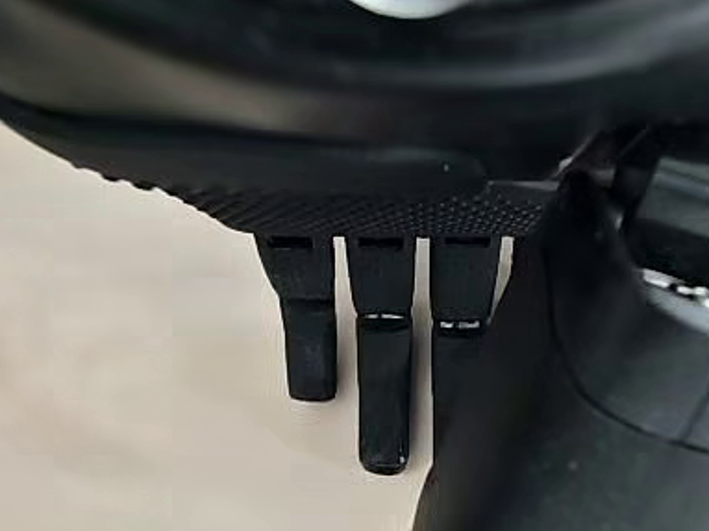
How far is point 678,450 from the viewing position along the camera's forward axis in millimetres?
49

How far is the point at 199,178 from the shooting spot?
6.9 cm

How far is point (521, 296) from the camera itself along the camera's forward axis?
0.060m

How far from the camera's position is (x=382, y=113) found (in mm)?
53

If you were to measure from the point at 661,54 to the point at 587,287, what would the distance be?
20 mm

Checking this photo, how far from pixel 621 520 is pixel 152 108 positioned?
6.3cm

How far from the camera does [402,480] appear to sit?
0.656ft

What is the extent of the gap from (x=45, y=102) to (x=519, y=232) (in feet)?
0.204

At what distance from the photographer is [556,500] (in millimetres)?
56

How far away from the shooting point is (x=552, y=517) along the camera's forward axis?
57 millimetres

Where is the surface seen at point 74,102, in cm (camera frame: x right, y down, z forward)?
(-2.6, -1.5, 6.0)

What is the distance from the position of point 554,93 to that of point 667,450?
35 mm

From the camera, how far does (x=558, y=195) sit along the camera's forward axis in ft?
0.202

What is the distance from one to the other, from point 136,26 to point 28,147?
0.740 ft

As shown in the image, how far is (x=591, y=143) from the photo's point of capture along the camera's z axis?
0.053 metres

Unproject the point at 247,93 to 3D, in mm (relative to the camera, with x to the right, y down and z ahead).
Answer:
(-9, -15, 54)

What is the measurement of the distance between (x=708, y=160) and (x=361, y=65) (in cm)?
3.2

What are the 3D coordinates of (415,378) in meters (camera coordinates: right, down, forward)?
(0.020, 0.037, 0.177)
